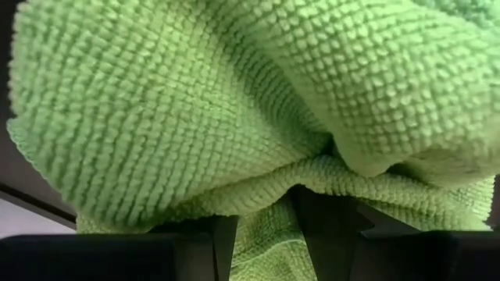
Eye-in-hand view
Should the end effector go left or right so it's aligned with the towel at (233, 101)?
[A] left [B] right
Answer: [A] left
